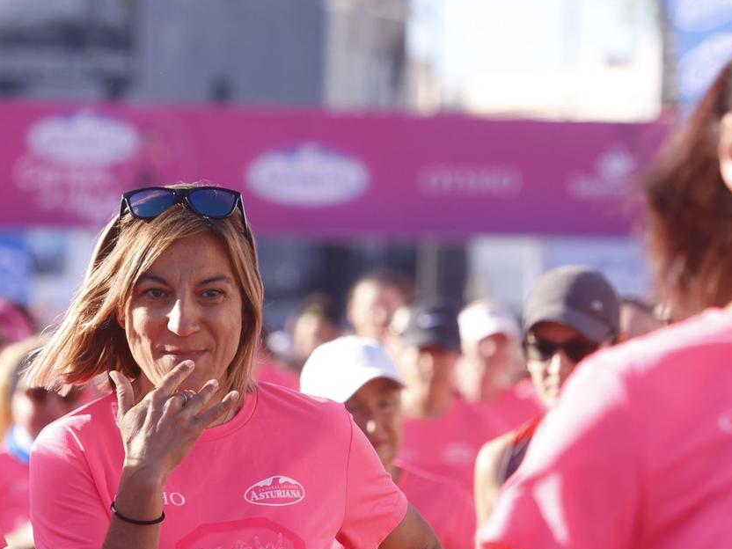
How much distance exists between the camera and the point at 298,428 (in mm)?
4235

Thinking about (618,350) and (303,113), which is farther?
(303,113)

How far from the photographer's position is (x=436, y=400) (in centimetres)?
901

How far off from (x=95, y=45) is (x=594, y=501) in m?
39.2

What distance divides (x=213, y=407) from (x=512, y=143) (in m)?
16.1

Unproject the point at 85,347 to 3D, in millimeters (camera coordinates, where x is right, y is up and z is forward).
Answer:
(-518, -135, 4277)

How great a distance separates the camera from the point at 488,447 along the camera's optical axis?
6.16m

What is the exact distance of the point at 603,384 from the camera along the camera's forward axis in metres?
2.62

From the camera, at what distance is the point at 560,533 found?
2.54 m

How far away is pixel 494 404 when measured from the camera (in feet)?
32.1

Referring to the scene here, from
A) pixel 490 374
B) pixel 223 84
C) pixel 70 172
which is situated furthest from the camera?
pixel 223 84

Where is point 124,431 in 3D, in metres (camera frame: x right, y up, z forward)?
(-0.41, -0.27, 3.93)

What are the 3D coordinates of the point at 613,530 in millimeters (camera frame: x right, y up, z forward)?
(274, -283, 2564)

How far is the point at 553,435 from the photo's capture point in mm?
2600

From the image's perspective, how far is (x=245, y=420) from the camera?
13.8ft

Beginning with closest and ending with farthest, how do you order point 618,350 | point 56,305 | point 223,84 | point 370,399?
point 618,350 → point 370,399 → point 56,305 → point 223,84

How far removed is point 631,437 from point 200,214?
1.82 meters

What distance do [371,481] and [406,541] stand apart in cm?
18

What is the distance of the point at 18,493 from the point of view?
7943 mm

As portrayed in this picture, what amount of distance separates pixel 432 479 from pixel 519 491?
15.2 feet

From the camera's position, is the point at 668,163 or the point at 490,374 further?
the point at 490,374

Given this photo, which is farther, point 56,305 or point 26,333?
point 56,305

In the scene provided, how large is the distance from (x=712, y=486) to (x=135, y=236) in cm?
190
